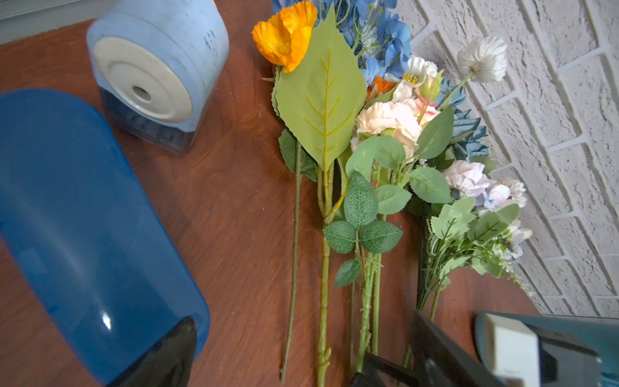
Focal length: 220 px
Input: Is `depth(the white flower near <482, 59>) - depth(the yellow-orange sunflower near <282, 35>)` positive or negative?
Output: positive
Input: If the image is revealed gradually from the bottom up, which of the green leaf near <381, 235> or the white flower near <482, 59> appears first?
Output: the green leaf
Input: Rejecting the object shown higher in the frame, which of the green leaf or the white flower near <482, 59> would be chosen?
Output: the green leaf
Input: Suppose one were moved onto the camera's line of sight to the other, both keeping their distances. Which of the white flower near <482, 59> or the yellow-orange sunflower would do the blocking?
Output: the yellow-orange sunflower
Input: To push the yellow-orange sunflower toward the white flower near <482, 59>, which side of the yellow-orange sunflower does my hand go on, left or right, from the camera's view?
Output: left
Input: In a left-right mirrored copy of the photo, which side of the green leaf is the yellow-orange sunflower on, right or left?
Output: right
